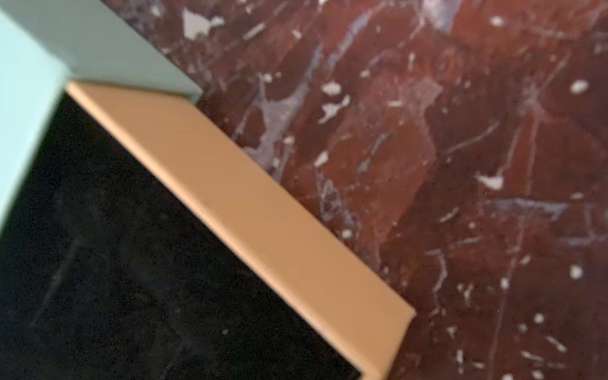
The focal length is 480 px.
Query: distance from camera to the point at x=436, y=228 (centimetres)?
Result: around 9.2 centimetres
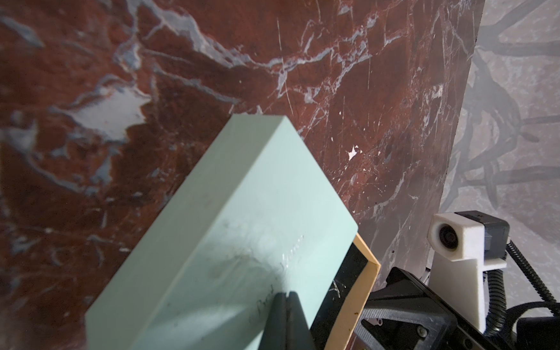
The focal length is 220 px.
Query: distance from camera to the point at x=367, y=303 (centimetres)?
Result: around 17.3 centimetres
